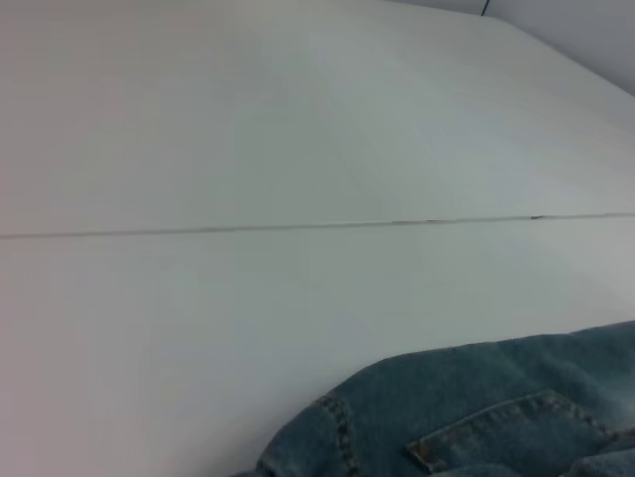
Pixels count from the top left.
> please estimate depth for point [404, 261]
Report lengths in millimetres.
~467 millimetres.
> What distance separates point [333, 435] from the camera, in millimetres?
~300 millimetres.
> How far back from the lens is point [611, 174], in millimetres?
~724 millimetres.
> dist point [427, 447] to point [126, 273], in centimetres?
~17.7 centimetres.
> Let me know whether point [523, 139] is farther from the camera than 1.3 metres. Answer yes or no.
No.
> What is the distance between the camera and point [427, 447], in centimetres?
~32.6 centimetres.
